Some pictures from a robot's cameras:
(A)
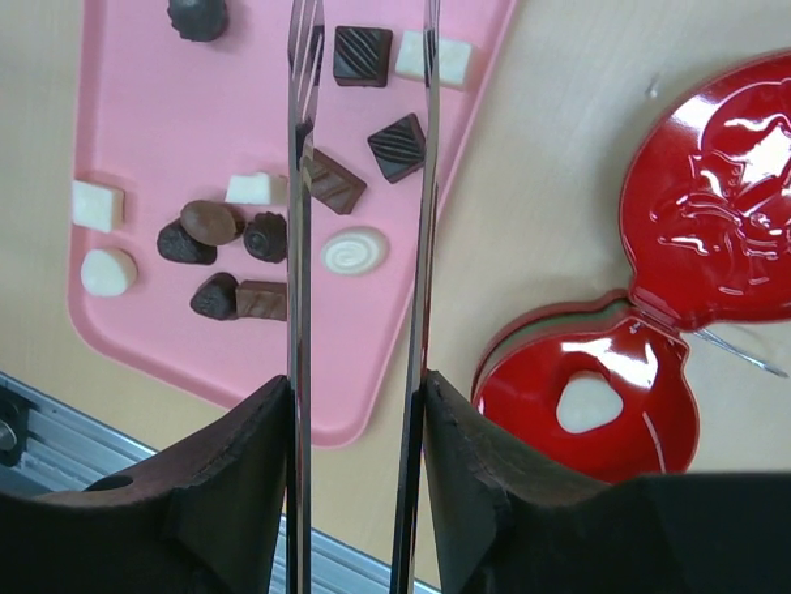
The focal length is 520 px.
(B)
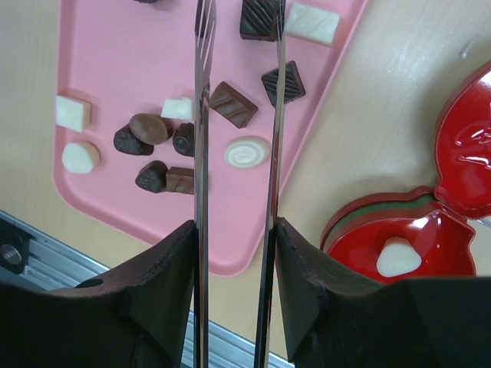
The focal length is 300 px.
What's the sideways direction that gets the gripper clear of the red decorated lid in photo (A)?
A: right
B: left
B
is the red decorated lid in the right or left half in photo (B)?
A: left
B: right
B
